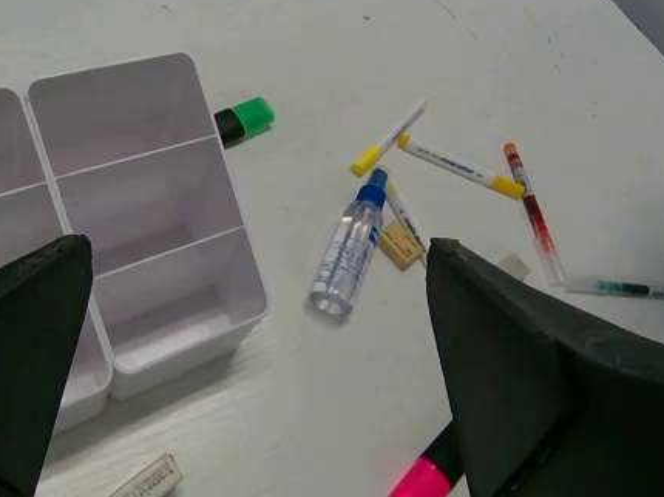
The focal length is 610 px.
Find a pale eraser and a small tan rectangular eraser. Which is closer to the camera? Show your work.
Pale eraser: at (153, 483), depth ~ 32.4 cm
Small tan rectangular eraser: at (400, 246), depth ~ 47.0 cm
Compare the depths: 32.4 < 47.0
Closer: pale eraser
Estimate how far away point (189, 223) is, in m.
0.432
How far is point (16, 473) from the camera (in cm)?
10.9
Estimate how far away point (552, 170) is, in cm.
58.1
